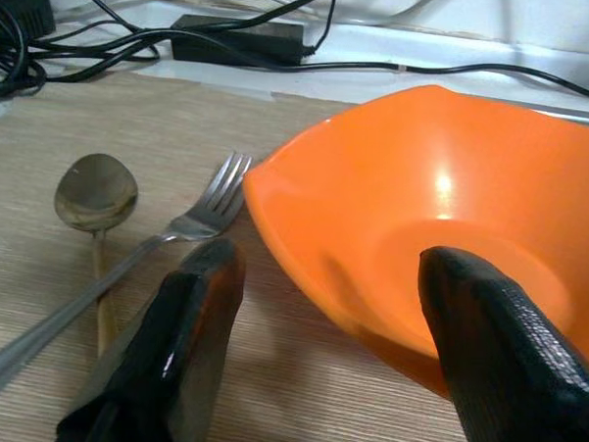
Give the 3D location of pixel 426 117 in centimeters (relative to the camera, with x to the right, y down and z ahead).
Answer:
(7.5, -5.9, 22.5)

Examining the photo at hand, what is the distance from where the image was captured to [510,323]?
0.065 metres

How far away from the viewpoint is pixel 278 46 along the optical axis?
398 mm

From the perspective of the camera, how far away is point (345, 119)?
0.698 ft

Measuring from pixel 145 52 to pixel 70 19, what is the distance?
0.414 ft

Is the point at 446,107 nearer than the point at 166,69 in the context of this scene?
Yes

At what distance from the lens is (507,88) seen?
416 mm

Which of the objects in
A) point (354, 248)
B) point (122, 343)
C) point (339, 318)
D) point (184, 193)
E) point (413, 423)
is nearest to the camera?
point (122, 343)

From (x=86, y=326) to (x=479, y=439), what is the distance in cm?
14.7

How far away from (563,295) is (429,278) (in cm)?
13.6

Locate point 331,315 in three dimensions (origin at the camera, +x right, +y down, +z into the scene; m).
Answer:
(0.010, 0.026, 0.109)

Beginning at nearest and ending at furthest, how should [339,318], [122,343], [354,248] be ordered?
[122,343] < [339,318] < [354,248]

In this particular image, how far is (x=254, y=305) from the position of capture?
0.174 metres

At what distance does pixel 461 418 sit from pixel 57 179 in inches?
9.53

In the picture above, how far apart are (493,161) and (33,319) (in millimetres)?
235

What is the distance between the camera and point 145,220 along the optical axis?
0.214m

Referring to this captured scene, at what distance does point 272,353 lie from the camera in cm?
15.8

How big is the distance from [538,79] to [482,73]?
0.060 metres

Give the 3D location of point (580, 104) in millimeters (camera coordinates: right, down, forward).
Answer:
(291, -119, 400)

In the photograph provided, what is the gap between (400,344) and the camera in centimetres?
10.0

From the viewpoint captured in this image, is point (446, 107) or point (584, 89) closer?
point (446, 107)

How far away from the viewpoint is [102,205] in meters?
0.213

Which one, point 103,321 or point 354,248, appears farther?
point 354,248
